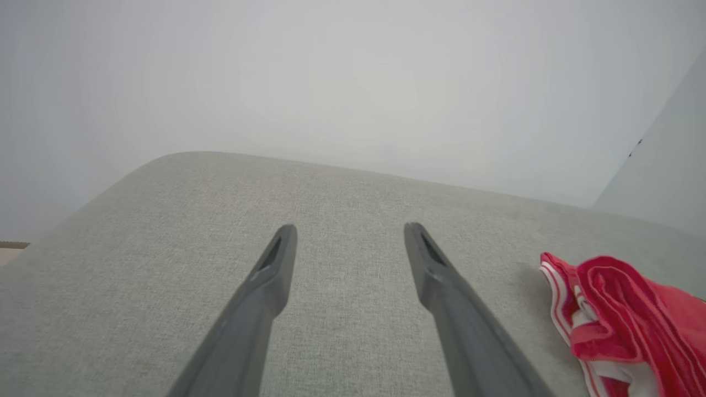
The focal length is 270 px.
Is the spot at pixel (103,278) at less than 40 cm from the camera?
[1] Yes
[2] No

1

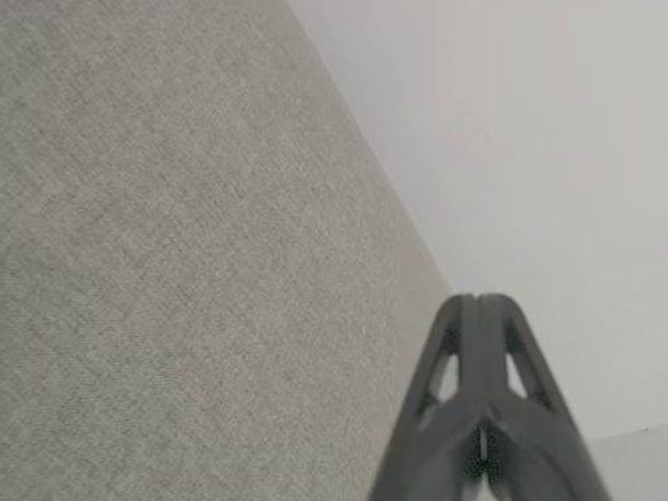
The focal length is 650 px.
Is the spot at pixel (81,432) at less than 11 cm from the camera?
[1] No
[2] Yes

1

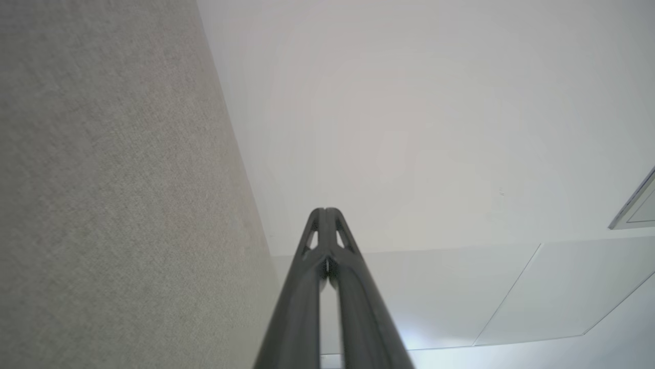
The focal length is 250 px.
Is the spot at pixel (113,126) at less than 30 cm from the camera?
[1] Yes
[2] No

1

